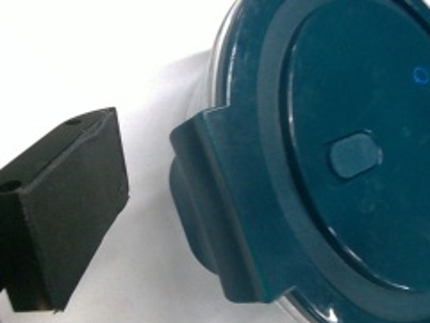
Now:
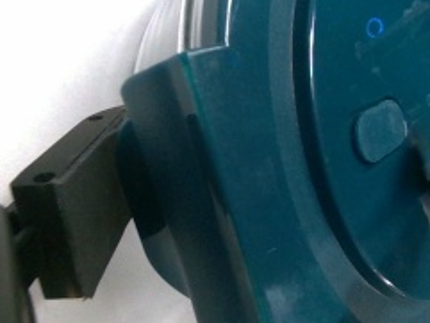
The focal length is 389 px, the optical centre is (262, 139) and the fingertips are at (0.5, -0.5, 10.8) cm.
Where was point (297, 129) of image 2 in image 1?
[284, 156]
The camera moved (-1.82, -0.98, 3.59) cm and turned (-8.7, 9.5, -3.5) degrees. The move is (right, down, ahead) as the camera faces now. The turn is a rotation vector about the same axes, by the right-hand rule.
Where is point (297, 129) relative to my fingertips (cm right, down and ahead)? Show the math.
Same point in image 1: (284, 156)
Lens distortion: small
Corrected for the turn = (284, 156) rotated by (8.7, -9.5, 3.5) degrees = (220, 96)
Parallax in x = 220 - 297 = -77 px
Pixels from centre = 220 - 262 = -42 px
Depth = (focal length * move right - pixels from centre * move ahead) / parallax = (389 * (-1.82) - (-42) * 3.59) / (-77) = (-707.98 - (-150.78)) / (-77) = -557.2 / (-77) = 7.2 cm
Right of the camera = (x - centre x) * depth / focal length = (297 - 262) * 7.2 / 389 = 0.6 cm
Down from the camera = (y - centre y) * depth / focal length = (129 - 139) * 7.2 / 389 = -0.2 cm
Offset = (right, down, depth) - fingertips = (0.6, -0.2, 7.2) - (0.5, -0.5, 10.8) = (0.1, 0.3, -3.6) cm
Would closing now pinch that exact spot? maybe
